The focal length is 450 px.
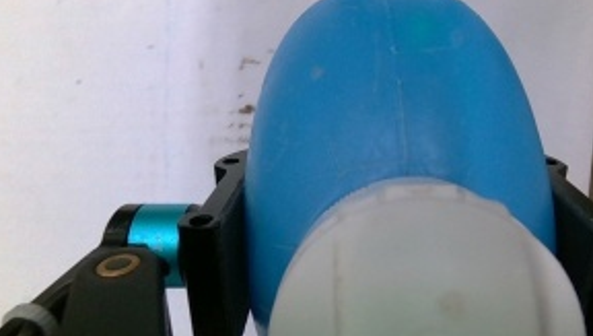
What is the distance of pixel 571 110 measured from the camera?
0.936ft

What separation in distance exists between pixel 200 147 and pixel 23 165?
0.457 feet

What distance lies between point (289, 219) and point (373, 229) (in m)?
0.024

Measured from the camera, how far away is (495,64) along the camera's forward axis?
0.296ft

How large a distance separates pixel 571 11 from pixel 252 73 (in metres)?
0.222

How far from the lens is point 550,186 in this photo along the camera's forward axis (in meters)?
0.092

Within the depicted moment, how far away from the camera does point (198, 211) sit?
0.296ft

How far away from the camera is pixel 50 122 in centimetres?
35.3

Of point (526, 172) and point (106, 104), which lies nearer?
point (526, 172)

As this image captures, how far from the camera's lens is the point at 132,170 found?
1.131 ft

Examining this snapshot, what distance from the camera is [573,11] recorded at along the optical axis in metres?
0.281

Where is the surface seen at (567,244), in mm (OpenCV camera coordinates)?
(55, 15, 84)

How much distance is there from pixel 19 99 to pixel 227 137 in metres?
0.161

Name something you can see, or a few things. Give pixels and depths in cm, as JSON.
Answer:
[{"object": "white cap", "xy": [425, 316], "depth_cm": 5.7}]

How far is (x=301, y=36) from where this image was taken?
10.4cm

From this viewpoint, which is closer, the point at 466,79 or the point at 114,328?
the point at 114,328

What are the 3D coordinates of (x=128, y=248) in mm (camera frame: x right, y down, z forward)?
(-30, 14, 84)
